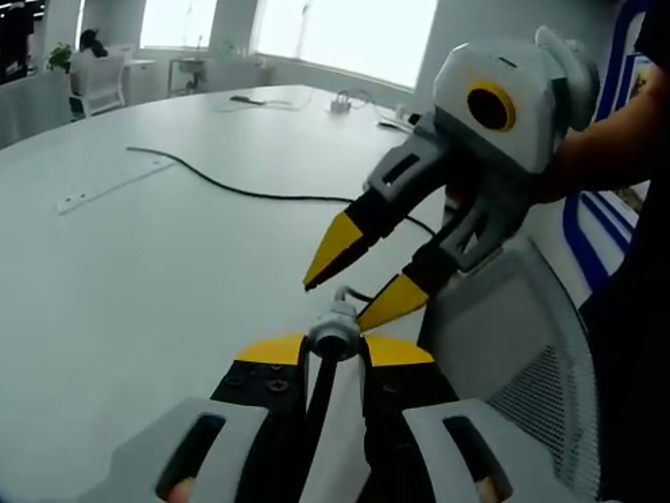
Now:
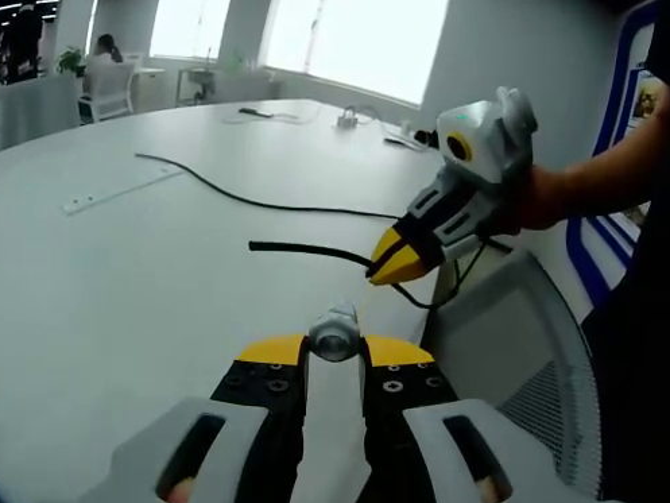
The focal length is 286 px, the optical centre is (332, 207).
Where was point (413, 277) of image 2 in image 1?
moved
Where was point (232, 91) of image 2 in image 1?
[224, 78]
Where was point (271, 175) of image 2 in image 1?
[265, 164]
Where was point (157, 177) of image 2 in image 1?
[149, 170]
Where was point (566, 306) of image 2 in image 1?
[566, 293]
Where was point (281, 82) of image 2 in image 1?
[272, 69]
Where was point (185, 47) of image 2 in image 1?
[175, 37]
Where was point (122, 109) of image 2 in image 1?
[113, 103]
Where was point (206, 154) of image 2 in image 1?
[199, 144]
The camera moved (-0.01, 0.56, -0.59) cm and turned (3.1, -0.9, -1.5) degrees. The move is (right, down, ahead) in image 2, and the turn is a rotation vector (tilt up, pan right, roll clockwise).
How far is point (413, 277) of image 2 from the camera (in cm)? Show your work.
In image 1: it moved, so can't triangulate
Estimated depth ~ 23.3 cm
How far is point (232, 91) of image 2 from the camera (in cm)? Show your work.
In image 1: (224, 78)
Lens distortion: too large to triangulate
Estimated depth ~ 178.9 cm
